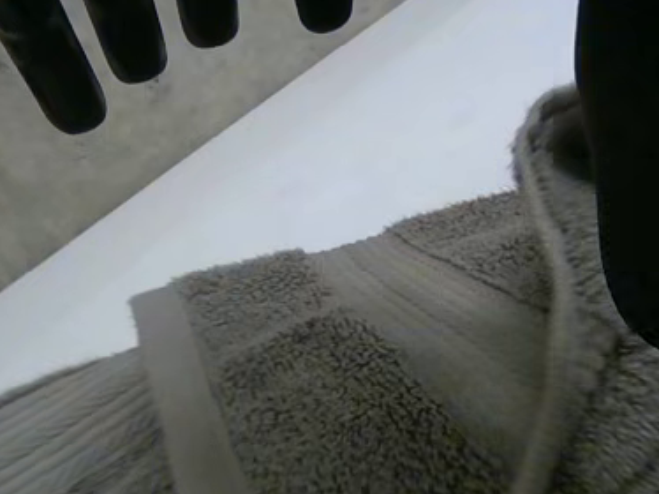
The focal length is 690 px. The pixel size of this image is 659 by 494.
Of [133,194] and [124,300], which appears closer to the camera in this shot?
[124,300]

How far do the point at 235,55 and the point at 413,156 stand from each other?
37.6 cm

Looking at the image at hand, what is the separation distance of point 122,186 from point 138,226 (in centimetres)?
11.5

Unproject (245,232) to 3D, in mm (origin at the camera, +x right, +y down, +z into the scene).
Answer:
(-49, -9, 407)

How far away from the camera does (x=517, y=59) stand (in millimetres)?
446

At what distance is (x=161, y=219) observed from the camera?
0.520 metres

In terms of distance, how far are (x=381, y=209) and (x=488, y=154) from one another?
0.195ft

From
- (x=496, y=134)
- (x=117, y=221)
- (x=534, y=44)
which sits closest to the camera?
(x=496, y=134)

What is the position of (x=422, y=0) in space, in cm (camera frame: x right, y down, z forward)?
(10.7, -28.3, 79.6)

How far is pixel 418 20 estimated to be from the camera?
0.706 m

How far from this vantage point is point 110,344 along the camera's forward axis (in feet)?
1.190

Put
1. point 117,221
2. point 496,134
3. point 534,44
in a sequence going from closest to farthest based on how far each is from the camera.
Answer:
point 496,134 → point 534,44 → point 117,221

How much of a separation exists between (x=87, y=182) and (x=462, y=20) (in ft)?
1.188

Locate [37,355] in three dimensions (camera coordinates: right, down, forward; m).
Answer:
(-0.169, 0.063, 0.399)

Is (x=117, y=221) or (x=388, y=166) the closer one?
(x=388, y=166)

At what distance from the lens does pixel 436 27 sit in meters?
0.639

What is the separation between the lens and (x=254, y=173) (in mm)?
506

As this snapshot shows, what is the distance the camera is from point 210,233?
43.6 cm

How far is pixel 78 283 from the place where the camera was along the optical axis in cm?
48.5

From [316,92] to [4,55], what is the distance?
266 mm

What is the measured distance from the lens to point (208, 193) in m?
0.520

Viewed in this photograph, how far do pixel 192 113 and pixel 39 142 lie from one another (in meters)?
0.149
